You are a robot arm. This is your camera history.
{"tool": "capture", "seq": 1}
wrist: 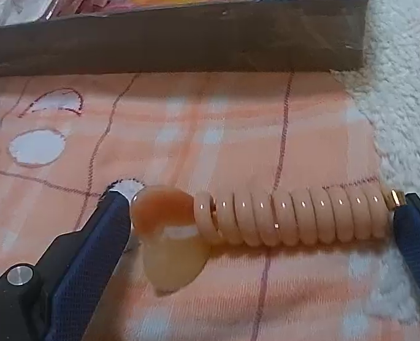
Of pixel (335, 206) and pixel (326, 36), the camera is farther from pixel (326, 36).
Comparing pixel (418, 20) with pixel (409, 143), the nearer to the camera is pixel (409, 143).
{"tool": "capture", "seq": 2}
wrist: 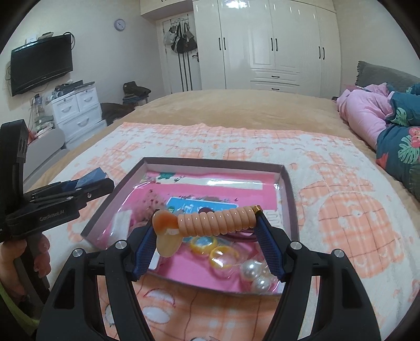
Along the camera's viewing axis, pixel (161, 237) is 9.9 cm out.
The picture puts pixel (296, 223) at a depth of 18.0 cm.
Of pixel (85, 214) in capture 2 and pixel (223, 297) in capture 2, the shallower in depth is pixel (223, 297) in capture 2.
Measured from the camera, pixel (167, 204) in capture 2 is 27.4 cm away.
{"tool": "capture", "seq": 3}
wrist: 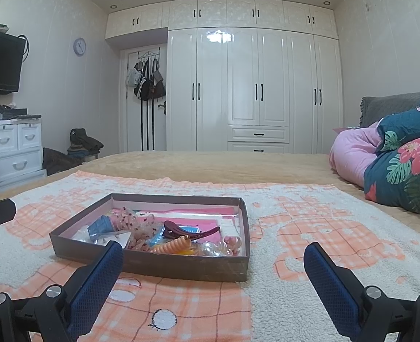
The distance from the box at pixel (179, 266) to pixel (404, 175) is 59.7 cm.
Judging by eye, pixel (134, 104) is 336.2 cm from the camera.
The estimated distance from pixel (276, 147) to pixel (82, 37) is 292.8 cm.
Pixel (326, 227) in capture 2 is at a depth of 19.6 cm.
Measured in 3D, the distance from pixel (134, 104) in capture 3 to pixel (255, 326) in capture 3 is 364.5 cm.
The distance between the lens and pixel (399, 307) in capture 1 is 9.3 cm.
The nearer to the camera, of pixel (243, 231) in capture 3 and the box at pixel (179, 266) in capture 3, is the box at pixel (179, 266) in capture 3.
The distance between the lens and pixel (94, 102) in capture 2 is 121.3 cm.
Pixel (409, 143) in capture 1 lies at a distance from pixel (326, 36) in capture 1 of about 5.4 cm.
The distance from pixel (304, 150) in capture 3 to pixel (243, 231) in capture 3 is 268.7 cm.
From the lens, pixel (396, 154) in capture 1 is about 12.0 cm away.
